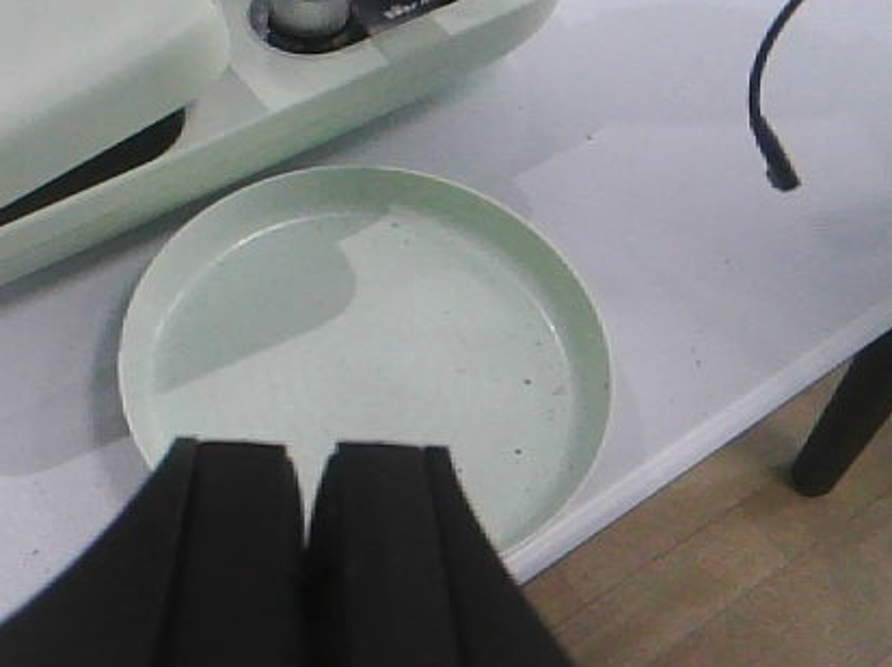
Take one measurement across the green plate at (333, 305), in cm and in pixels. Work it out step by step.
True size ≈ 18.4 cm
Edges: (140, 283), (609, 396)
Apparent size = sqrt((609 - 140)^2 + (396 - 283)^2) = 482 px
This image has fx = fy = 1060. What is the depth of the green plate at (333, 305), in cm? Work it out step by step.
Distance = focal length * true size / apparent size = 1060 * 18.4 / 482 = 40.5 cm
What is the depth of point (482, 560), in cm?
9.5
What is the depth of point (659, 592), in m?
1.184
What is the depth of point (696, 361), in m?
0.426
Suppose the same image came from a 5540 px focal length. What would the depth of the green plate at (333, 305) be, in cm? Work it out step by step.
Distance = focal length * true size / apparent size = 5540 * 18.4 / 482 = 211.5 cm
